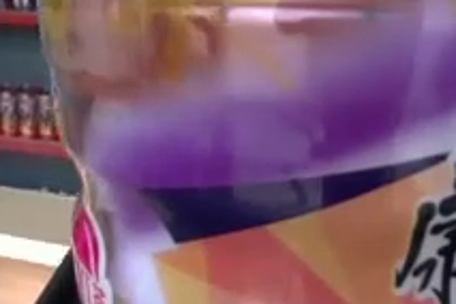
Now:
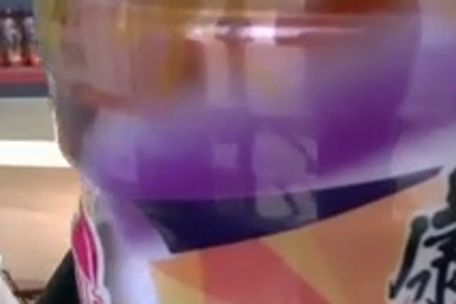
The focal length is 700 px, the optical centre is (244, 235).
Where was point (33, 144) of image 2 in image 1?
out of view
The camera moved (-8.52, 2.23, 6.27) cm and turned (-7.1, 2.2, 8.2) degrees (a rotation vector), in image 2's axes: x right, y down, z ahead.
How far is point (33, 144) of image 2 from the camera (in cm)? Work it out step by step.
Match in image 1: out of view, so can't triangulate
Estimated depth ≈ 48.9 cm
